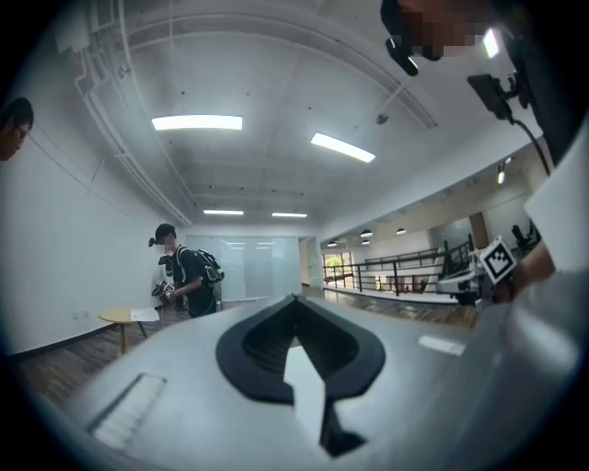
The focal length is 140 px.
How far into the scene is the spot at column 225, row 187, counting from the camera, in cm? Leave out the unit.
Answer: 383.9
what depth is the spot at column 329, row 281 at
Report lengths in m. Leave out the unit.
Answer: 5.498
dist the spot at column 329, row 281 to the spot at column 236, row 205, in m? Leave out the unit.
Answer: 4.654
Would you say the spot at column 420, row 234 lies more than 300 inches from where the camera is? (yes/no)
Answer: No.
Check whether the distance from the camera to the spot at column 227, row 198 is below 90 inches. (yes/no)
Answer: No.
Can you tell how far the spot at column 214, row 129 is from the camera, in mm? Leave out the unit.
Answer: 1959
